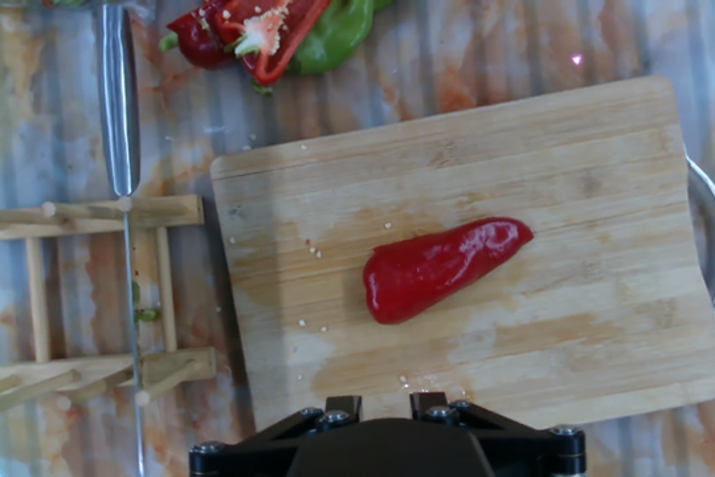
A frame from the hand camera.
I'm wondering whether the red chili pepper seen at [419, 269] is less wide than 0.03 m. no
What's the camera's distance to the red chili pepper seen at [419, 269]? 0.413 m
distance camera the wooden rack 0.396 m
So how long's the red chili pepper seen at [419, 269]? 0.113 m
